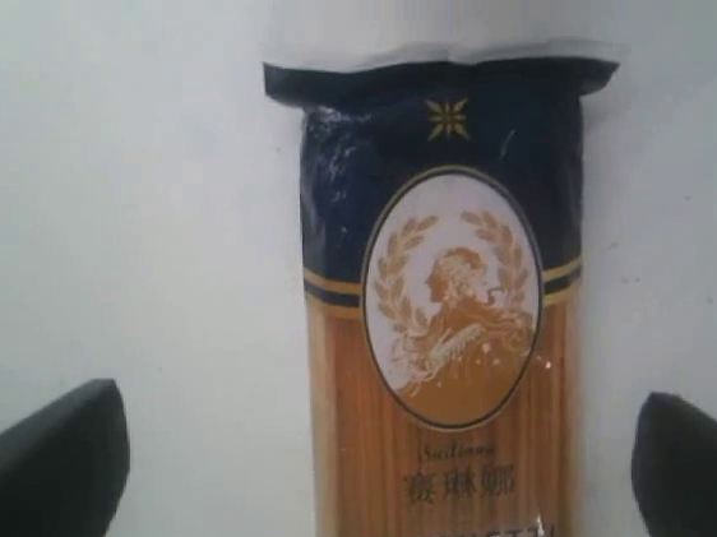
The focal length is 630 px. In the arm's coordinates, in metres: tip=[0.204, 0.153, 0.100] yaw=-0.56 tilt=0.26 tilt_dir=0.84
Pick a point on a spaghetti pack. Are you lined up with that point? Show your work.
Spaghetti pack: at (436, 320)
Where the gripper would land: (369, 364)
Offset right in the picture ≈ 0.019 m
Offset up in the picture ≈ 0.014 m
Picture right, in the arm's axes = (cos(yaw), sin(yaw)) = (cos(-0.56), sin(-0.56)) = (0.847, -0.531)
Picture up, in the arm's axes = (-sin(yaw), cos(yaw)) = (0.531, 0.847)
Move = offset right * picture right + offset up * picture up = 0.019 * (0.847, -0.531) + 0.014 * (0.531, 0.847) = (0.024, 0.002) m
Target = tip + move = (0.204, 0.153) + (0.024, 0.002) = (0.228, 0.155) m
Length of the move = sqrt(0.024^2 + 0.002^2) = 0.024 m
Lined up (within 0.02 m)? 0.024 >= 0.02, so no
